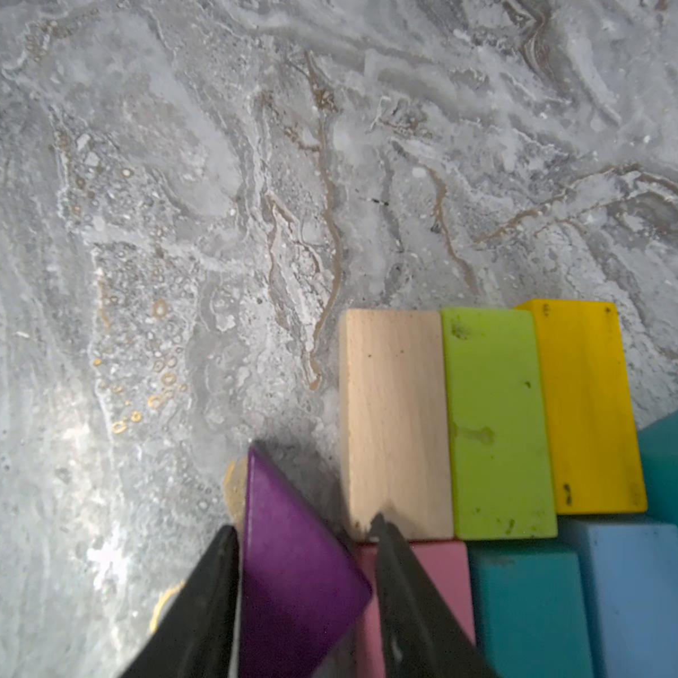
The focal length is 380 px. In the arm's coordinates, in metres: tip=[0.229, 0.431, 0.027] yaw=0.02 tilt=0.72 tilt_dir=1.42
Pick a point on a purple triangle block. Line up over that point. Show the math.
Purple triangle block: pixel (307, 594)
Going straight down, the gripper lands at: (313, 547)
Gap right in the picture ≈ -0.002 m
Gap up in the picture ≈ -0.006 m
Picture right, in the arm's axes = (cos(yaw), sin(yaw)) = (cos(0.02), sin(0.02)) = (1.000, 0.020)
Picture up, in the arm's axes = (-sin(yaw), cos(yaw)) = (-0.020, 1.000)
Move = gap right * picture right + gap up * picture up = -0.002 * (1.000, 0.020) + (-0.006) * (-0.020, 1.000) = (-0.002, -0.006) m
New position = tip + move = (0.229, 0.431) + (-0.002, -0.006) = (0.227, 0.425) m
Distance to move = sqrt((-0.002)^2 + (-0.006)^2) = 0.006 m
Lined up to begin with (within 0.02 m)? 0.006 < 0.02, so yes
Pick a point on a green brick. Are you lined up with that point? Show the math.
Green brick: pixel (503, 486)
Going straight down, the gripper lands at: (313, 547)
Gap right in the picture ≈ 0.054 m
Gap up in the picture ≈ 0.013 m
Picture right, in the arm's axes = (cos(yaw), sin(yaw)) = (cos(0.02), sin(0.02)) = (1.000, 0.020)
Picture up, in the arm's axes = (-sin(yaw), cos(yaw)) = (-0.020, 1.000)
Move = gap right * picture right + gap up * picture up = 0.054 * (1.000, 0.020) + 0.013 * (-0.020, 1.000) = (0.054, 0.014) m
New position = tip + move = (0.229, 0.431) + (0.054, 0.014) = (0.283, 0.445) m
Distance to move = sqrt(0.054^2 + 0.014^2) = 0.056 m
Lined up (within 0.02 m)? 0.056 >= 0.02, so no
